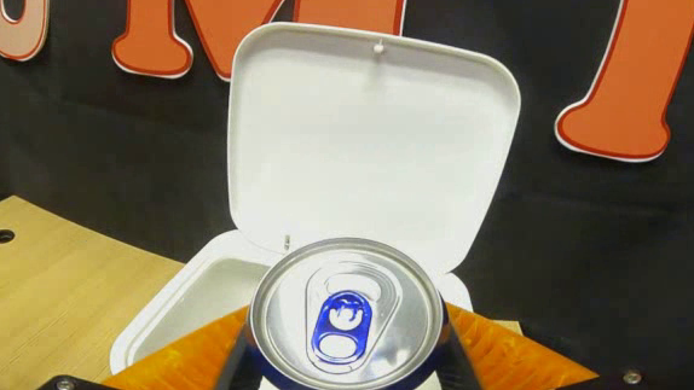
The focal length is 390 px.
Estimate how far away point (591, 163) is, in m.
0.379
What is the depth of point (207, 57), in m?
0.391
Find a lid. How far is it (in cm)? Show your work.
Position in the image: (372, 114)
Edges: (229, 127), (502, 168)
Size in the image = √((502 − 229)² + (168 − 127)²) = 276 px
Real size ≈ 19.3 cm
Distance = focal length × real size / size in the image = 390 × 19.3 / 276 = 27.3 cm
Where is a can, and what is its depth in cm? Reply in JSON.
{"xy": [346, 313], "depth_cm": 11.1}
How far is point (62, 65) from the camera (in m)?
0.429
